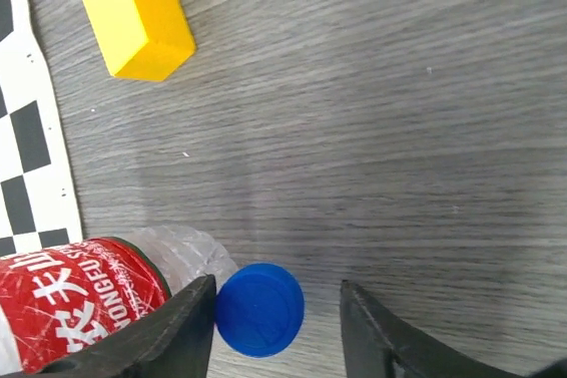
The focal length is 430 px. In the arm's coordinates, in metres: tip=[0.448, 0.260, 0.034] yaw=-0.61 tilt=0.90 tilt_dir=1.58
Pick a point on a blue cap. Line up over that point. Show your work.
Blue cap: at (259, 296)
Going straight down, the gripper lands at: (276, 291)
Error right in the image ≈ 0.005 m, after correcting for the viewing angle (in raw pixels, the point is left of the landing spot)
Error up in the image ≈ 0.003 m
Image right, in the arm's axes = (cos(yaw), sin(yaw)) = (cos(-0.61), sin(-0.61)) = (0.820, -0.573)
Image up, in the arm's axes = (-sin(yaw), cos(yaw)) = (0.573, 0.820)
Move = error right × image right + error up × image up = 0.005 × (0.820, -0.573) + 0.003 × (0.573, 0.820) = (0.006, 0.000) m
New position = tip + move = (0.448, 0.260) + (0.006, 0.000) = (0.454, 0.260) m
Distance to move = √(0.006² + 0.000²) = 0.006 m
Lined up already (within 0.02 m)? 0.006 < 0.02, so yes
